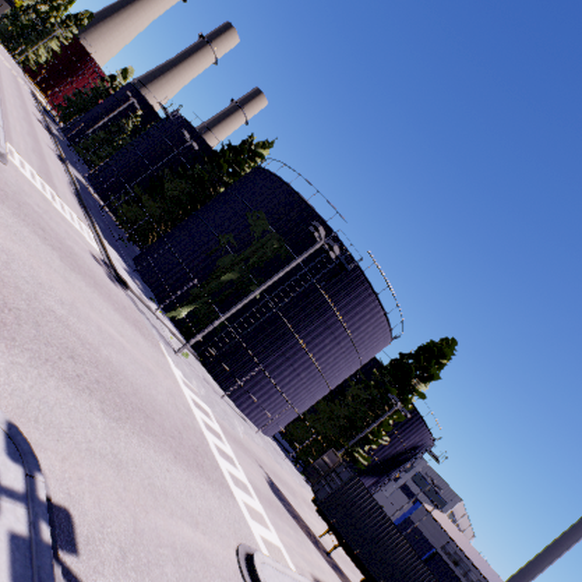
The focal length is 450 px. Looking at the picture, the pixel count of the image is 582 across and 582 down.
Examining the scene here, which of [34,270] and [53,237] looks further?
[53,237]

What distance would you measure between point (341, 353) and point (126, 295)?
1606 centimetres

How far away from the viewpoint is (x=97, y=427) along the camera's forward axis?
30.1ft

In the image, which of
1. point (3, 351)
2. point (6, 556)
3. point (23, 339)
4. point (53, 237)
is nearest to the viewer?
point (6, 556)

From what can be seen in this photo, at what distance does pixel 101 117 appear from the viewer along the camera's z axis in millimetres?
61289

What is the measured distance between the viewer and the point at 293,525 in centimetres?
2071

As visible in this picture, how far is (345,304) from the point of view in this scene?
100ft

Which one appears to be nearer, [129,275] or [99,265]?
[99,265]

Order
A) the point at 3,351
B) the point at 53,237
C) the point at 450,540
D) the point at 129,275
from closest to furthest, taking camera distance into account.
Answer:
the point at 3,351 → the point at 53,237 → the point at 129,275 → the point at 450,540

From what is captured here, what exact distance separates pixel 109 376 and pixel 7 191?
862 cm

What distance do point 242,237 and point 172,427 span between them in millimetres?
18159

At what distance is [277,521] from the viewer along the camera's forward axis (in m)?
18.2

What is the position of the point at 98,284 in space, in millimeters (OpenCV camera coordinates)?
(-8245, -279, 18403)

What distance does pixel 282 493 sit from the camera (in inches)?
938

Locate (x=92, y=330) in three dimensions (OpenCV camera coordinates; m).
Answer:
(-6.22, 1.24, 13.46)

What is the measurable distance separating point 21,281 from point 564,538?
40.3ft

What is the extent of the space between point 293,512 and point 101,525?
18.0m

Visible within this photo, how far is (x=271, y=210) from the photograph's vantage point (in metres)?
30.9

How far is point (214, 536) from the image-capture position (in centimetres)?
1097

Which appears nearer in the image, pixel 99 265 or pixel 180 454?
pixel 180 454

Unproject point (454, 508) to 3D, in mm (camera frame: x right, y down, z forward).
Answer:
(28018, 37940, 79352)

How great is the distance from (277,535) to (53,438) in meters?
12.0

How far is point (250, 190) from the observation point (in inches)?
1285
